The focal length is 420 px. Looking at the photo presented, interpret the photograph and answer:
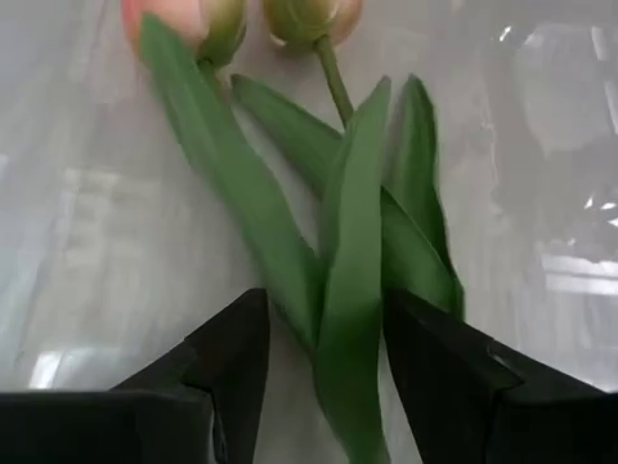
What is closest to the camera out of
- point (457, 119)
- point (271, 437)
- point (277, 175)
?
point (271, 437)

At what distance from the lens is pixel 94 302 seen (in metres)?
0.104

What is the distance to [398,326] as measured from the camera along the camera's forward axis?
0.093 m

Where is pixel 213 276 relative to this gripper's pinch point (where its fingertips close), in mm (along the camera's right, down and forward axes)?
(-31, -8, 4)

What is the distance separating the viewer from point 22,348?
0.097 metres

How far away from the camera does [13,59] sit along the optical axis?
0.381 feet

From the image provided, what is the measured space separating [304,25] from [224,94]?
0.031 m

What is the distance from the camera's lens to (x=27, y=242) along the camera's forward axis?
104 millimetres

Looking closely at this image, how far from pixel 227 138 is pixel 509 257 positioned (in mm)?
99

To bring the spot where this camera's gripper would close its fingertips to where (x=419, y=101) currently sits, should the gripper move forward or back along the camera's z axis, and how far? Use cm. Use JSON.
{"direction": "forward", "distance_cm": 3.4}

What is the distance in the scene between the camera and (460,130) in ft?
0.495

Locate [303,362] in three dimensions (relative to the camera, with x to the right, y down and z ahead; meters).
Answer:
(-0.002, 0.035, 0.111)

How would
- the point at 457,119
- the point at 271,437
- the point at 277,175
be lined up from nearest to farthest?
1. the point at 271,437
2. the point at 277,175
3. the point at 457,119

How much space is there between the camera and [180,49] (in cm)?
10.6

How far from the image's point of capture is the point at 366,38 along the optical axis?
152 mm

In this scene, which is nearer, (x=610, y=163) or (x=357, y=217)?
(x=357, y=217)

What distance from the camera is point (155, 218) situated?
11.4 cm

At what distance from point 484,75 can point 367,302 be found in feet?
0.365

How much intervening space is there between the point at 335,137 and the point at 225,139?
1.31 inches

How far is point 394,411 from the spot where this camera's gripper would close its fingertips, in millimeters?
34

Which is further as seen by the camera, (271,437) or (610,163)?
(610,163)

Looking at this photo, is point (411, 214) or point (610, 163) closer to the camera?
point (411, 214)

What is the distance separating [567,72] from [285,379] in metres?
0.165

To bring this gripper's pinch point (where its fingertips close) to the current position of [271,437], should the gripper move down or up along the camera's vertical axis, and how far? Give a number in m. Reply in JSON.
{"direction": "down", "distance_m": 0.032}

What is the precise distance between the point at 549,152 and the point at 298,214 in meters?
0.102

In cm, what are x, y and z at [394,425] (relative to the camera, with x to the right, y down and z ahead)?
(2.3, 5.1, 11.1)

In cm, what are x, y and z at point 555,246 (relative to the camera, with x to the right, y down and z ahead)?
(8.4, 0.5, 14.7)
